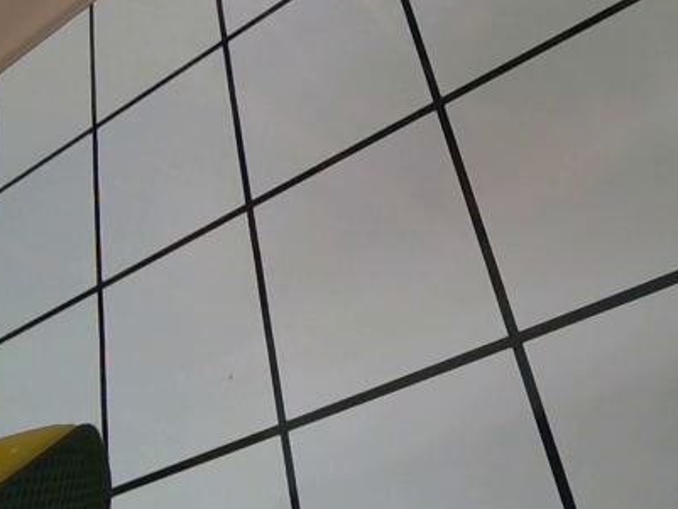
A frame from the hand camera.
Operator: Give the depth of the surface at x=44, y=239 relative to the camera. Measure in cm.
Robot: The camera is 39.3 centimetres from the surface at x=44, y=239.
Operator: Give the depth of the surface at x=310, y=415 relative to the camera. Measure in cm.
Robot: The camera is 26.2 centimetres from the surface at x=310, y=415.
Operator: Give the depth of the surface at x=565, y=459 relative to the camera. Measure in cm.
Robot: The camera is 20.4 centimetres from the surface at x=565, y=459.
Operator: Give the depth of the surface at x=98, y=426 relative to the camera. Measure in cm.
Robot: The camera is 32.7 centimetres from the surface at x=98, y=426.
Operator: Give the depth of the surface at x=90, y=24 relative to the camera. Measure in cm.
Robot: The camera is 43.0 centimetres from the surface at x=90, y=24.
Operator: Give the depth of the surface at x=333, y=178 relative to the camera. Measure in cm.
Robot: The camera is 28.5 centimetres from the surface at x=333, y=178.
